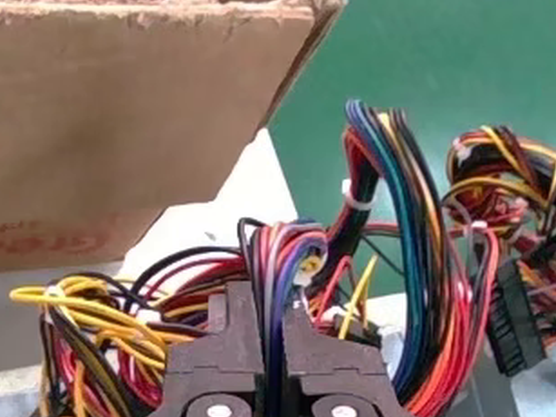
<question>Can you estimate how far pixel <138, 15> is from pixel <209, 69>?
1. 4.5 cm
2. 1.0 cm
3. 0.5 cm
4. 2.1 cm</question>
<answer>1. 4.5 cm</answer>
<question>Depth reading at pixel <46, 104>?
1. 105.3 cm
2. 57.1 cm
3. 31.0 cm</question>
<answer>3. 31.0 cm</answer>
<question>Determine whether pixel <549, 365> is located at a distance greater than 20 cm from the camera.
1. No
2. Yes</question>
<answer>2. Yes</answer>
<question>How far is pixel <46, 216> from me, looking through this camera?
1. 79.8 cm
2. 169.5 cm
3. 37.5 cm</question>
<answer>3. 37.5 cm</answer>
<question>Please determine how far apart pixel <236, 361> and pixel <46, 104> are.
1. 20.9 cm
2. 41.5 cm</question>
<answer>1. 20.9 cm</answer>
